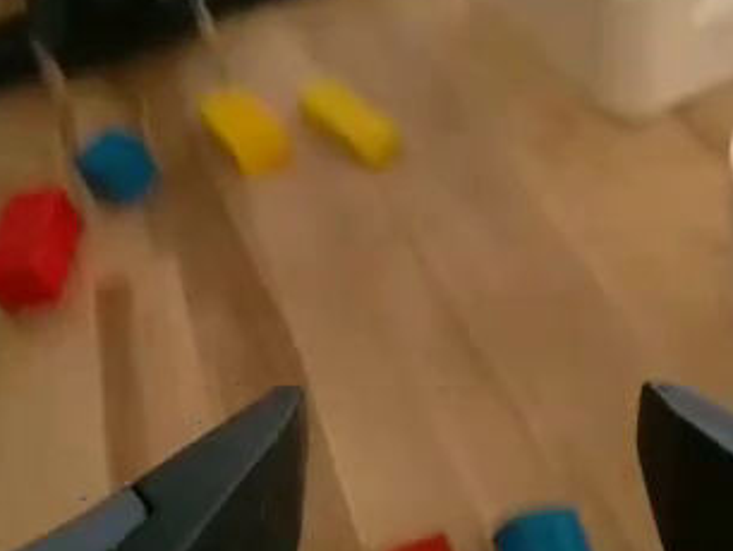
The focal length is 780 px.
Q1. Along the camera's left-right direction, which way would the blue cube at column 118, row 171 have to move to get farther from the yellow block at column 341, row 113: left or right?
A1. left

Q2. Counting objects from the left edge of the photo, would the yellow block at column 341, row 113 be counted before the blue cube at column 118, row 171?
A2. no

